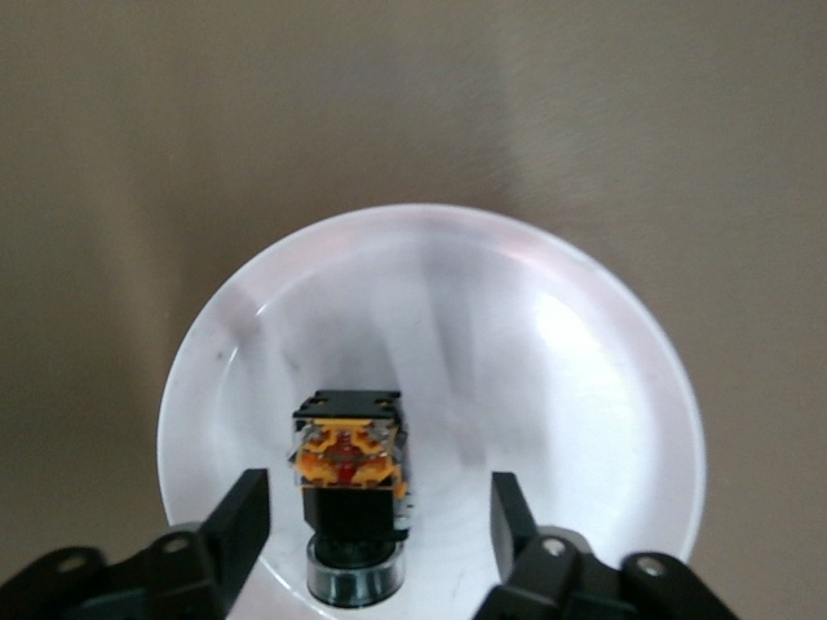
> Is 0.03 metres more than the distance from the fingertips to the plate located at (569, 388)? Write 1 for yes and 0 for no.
0
